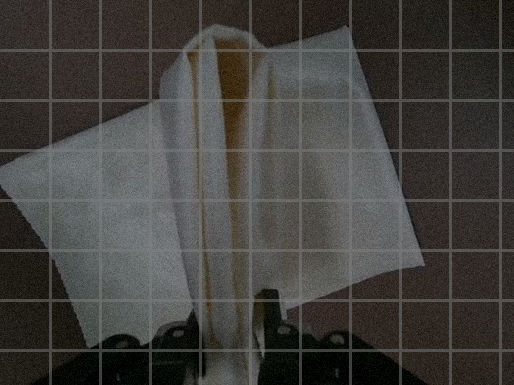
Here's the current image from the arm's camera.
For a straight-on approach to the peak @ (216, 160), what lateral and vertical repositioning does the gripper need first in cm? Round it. Left by 1 centimeter, then up by 7 centimeters.
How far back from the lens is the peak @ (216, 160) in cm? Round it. Around 11 centimeters.
